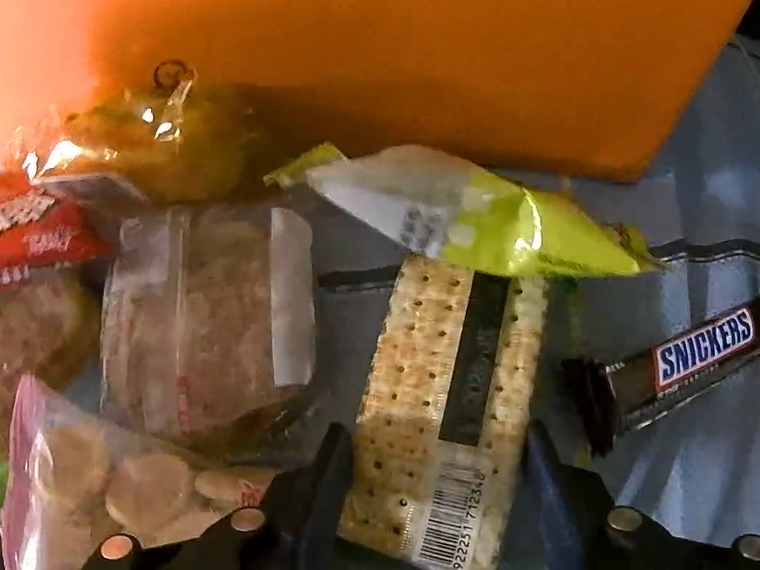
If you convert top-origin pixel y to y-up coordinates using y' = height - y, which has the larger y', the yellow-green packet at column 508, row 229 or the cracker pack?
the yellow-green packet

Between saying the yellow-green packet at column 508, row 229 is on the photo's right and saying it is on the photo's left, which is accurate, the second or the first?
the first

